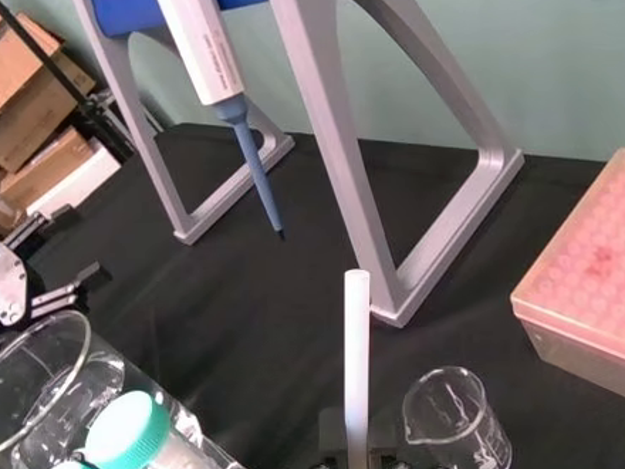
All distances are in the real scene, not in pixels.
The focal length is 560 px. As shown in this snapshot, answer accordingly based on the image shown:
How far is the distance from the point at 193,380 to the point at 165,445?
188 mm

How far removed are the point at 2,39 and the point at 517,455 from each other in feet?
5.66

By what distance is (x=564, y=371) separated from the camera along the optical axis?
28.4 centimetres

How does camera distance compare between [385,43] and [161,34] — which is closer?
[161,34]

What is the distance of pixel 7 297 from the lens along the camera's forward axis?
1.343ft

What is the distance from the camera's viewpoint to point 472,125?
38.3 cm

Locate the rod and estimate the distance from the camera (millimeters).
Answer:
(355,370), 158 millimeters

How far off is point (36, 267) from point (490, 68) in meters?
0.65

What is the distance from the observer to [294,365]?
0.38m

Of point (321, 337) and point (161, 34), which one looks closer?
point (321, 337)

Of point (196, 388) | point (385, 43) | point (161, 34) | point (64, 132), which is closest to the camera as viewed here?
point (196, 388)

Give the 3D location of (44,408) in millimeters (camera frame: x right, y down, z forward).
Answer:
(-134, 87, 282)

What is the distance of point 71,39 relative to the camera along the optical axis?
5.589ft

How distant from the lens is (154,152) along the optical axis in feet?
1.70

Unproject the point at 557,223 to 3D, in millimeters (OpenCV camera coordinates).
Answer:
(156, -7, 353)

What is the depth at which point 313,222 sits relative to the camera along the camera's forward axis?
1.609ft

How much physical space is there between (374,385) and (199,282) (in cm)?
22.9

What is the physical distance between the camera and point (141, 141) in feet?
1.67
